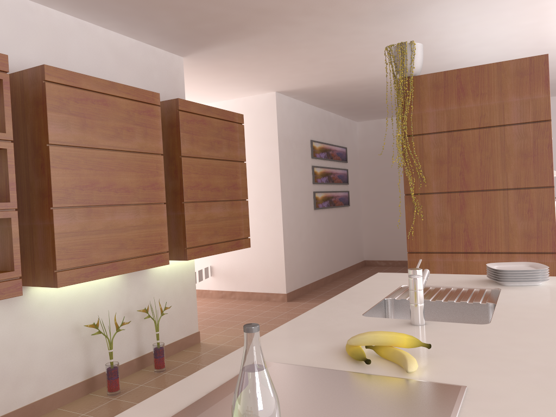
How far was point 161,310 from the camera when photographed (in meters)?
3.58

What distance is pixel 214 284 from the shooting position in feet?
20.4

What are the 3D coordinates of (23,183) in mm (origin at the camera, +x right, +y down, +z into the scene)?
(-1425, -138, 2692)

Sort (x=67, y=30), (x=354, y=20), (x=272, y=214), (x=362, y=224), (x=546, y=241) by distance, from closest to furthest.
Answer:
(x=546, y=241) → (x=67, y=30) → (x=354, y=20) → (x=272, y=214) → (x=362, y=224)

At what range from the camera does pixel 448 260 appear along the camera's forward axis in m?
3.20

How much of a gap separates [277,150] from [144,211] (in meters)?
2.76

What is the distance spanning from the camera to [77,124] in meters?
2.74

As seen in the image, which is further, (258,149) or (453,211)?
(258,149)

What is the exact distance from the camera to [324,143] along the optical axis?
6.95 metres

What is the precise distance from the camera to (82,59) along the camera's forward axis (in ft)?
10.6

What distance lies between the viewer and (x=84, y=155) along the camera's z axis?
2.78m

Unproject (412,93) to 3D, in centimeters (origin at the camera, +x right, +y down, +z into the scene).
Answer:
(91, -77, 323)

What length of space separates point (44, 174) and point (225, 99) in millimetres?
3597

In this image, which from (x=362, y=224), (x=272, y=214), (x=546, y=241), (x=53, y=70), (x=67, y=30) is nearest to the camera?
(x=53, y=70)

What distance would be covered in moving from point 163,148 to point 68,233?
1.17 metres

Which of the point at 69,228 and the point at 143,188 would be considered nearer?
the point at 69,228

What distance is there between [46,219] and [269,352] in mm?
1828

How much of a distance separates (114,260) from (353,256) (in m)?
5.44

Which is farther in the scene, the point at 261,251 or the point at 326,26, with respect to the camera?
the point at 261,251

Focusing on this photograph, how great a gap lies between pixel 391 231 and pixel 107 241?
601 centimetres

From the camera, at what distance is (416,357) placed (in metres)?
1.19

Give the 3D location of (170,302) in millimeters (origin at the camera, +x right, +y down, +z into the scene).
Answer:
(-874, 768, 3925)

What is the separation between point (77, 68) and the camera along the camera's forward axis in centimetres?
321
